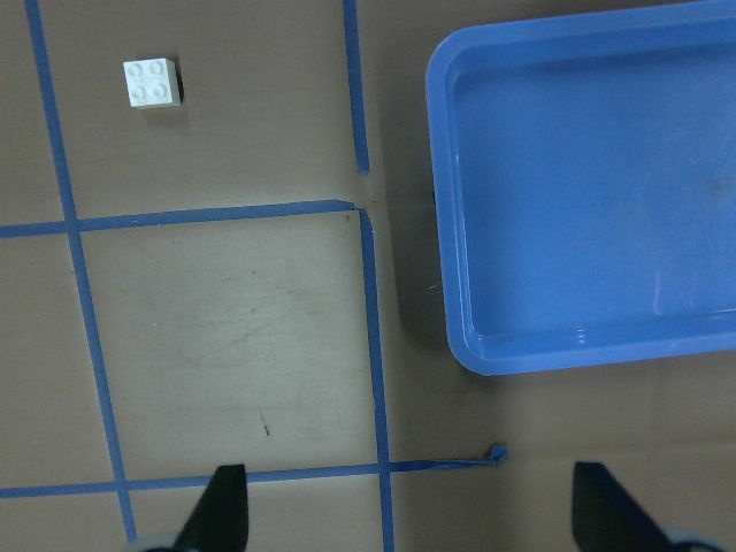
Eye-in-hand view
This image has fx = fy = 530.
the depth at the spot at pixel column 174, row 161? (in centimetres) Just the number. Answer: 42.9
Please determine how far apart the spot at pixel column 659, row 454 and the spot at pixel column 687, row 487 are. (in centimetres) Just the number. Answer: 4.4
how far apart the spot at pixel column 174, row 161 and the spot at pixel column 684, row 105
(in centimetres) Just the number. Answer: 40.7
